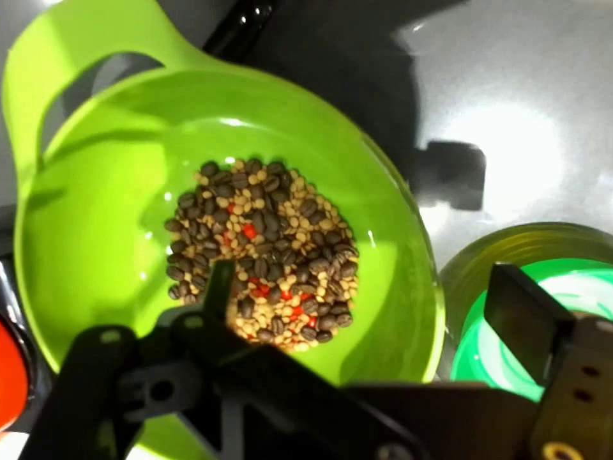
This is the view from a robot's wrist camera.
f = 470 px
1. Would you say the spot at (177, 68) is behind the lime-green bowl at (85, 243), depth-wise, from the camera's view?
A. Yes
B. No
B.
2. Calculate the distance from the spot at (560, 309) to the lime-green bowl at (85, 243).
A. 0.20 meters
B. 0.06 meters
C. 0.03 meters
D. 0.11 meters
A.
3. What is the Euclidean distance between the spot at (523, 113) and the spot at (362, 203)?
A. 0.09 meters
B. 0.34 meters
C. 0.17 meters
A.
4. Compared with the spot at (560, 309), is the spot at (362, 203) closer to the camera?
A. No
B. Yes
A.
